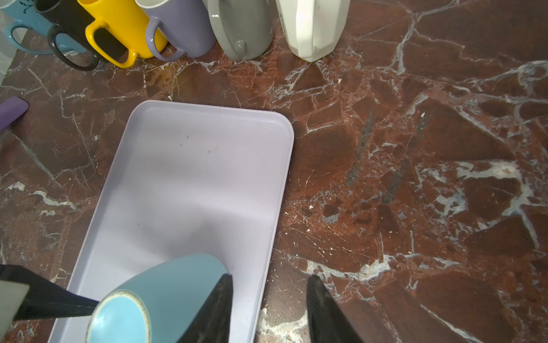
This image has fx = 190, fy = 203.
From the camera's view, which way should the white mug at pixel <312, 19> not be slid if it is meant to get closer to the yellow mug at pixel <120, 16> sideways: right or left? right
To drag the yellow mug at pixel <120, 16> toward the centre of the photo, which way should it be pulled, right or left? right
Relative to the white mug at pixel <312, 19>, is a leftward gripper move in the camera view a move away from or toward it? away from
